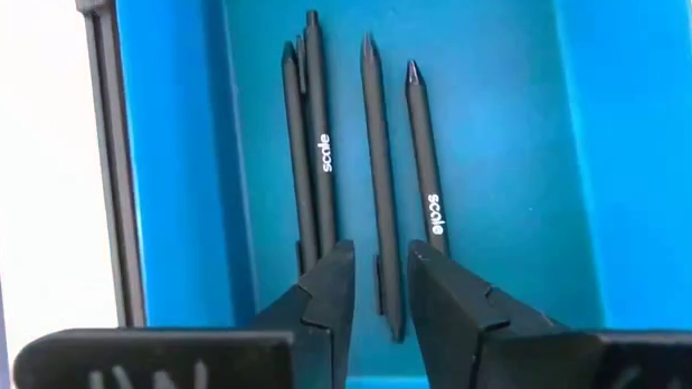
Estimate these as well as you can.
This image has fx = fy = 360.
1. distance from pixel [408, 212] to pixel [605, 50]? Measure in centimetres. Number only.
10.3
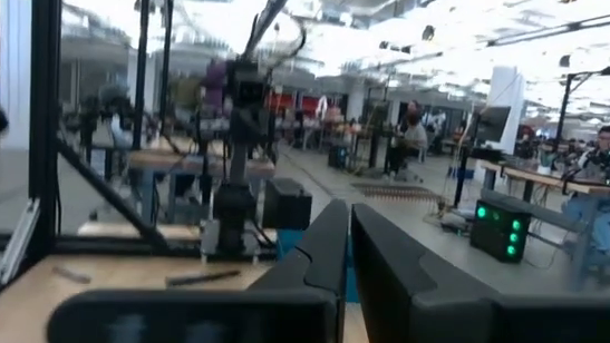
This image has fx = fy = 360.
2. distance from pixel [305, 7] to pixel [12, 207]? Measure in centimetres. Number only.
432.5
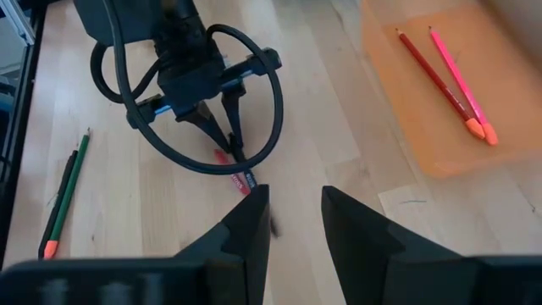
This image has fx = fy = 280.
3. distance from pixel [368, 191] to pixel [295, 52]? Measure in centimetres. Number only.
22.9
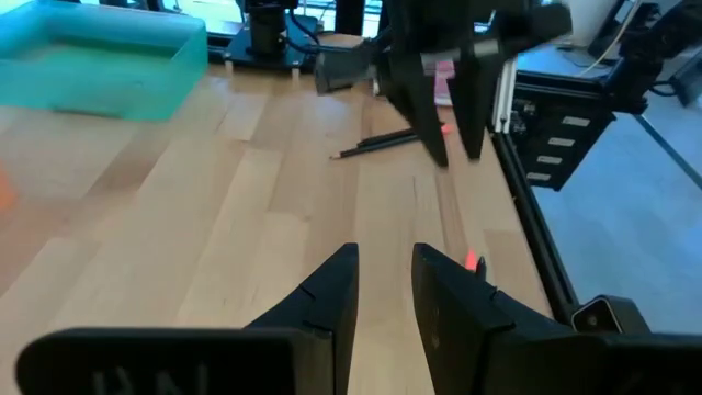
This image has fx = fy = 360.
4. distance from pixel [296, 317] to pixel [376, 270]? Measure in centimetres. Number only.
28.2
